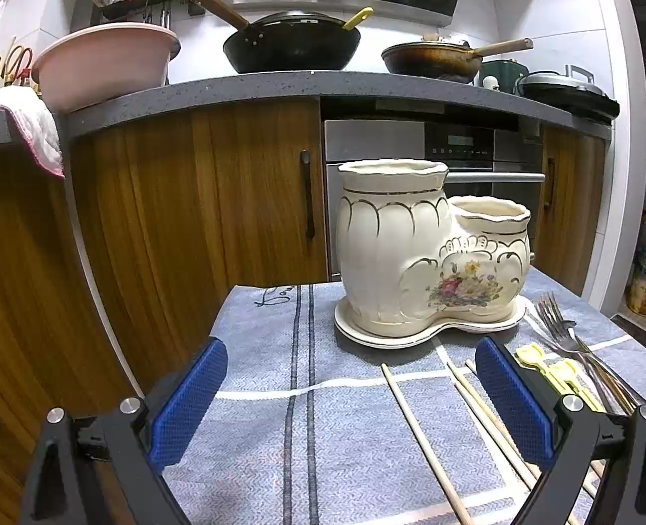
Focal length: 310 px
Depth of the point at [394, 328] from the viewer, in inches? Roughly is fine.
9 in.
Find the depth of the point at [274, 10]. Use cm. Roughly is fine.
82 cm.
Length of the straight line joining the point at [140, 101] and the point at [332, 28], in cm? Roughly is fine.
45 cm.
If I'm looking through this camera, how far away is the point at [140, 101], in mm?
373 mm.
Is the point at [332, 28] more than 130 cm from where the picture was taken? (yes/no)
No.
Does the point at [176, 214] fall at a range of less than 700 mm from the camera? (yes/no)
Yes.
